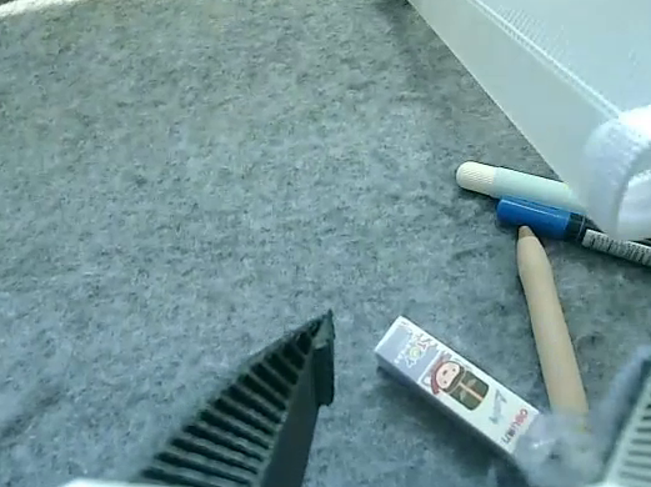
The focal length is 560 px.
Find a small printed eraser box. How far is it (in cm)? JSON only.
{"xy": [455, 385], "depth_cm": 17.4}
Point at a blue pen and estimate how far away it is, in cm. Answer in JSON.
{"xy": [549, 221], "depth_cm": 20.7}
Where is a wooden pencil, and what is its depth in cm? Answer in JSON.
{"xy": [551, 321], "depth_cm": 18.8}
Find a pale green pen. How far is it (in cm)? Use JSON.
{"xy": [511, 181], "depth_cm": 21.7}
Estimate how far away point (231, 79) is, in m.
0.278
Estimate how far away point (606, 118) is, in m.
0.117
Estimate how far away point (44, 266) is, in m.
0.236
